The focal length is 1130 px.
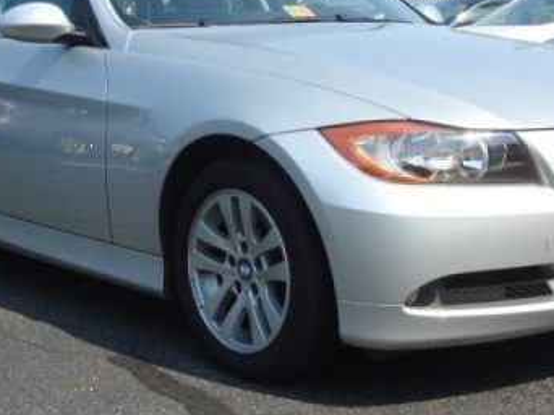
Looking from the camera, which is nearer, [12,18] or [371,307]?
[371,307]

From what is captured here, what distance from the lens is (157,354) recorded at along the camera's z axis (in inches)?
168

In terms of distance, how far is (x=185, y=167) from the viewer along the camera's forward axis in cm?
406

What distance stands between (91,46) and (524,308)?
2.04m

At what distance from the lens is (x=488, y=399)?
3.66 meters

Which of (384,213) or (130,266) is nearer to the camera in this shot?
(384,213)

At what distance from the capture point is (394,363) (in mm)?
4034

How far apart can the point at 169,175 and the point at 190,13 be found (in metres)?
0.89

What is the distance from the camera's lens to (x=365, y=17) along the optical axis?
5004 millimetres

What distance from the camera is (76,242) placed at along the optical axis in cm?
456

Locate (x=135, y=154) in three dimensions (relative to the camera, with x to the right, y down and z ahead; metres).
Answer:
(-0.52, -0.19, 4.16)

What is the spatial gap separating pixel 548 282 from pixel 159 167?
1.43m

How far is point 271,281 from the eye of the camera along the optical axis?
379cm

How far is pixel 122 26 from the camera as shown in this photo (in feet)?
14.6

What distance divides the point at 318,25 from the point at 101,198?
1.16 m

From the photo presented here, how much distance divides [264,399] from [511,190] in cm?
105

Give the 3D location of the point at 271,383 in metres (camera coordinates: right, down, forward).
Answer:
(-0.02, 0.60, 3.82)

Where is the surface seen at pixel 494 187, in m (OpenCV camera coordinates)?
(0.67, -0.06, 3.47)

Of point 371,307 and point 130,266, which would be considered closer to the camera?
point 371,307

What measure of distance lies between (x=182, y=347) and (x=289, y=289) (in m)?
0.84

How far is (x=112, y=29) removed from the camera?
4453 millimetres
